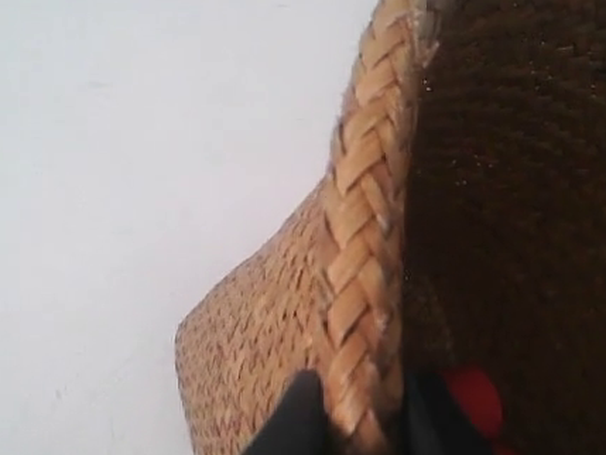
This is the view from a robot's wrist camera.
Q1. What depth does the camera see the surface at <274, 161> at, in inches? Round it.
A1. approximately 19 inches

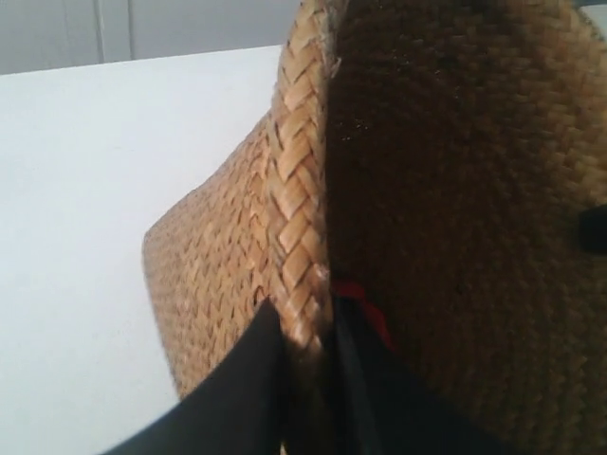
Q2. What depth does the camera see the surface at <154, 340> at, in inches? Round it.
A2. approximately 15 inches

